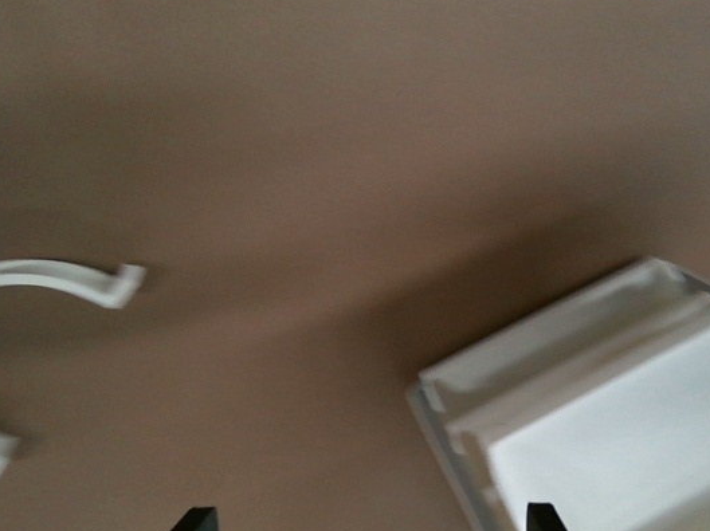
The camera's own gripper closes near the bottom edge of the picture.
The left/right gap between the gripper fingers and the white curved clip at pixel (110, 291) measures eight inches left.
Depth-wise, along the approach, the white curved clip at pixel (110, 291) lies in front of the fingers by eight inches.
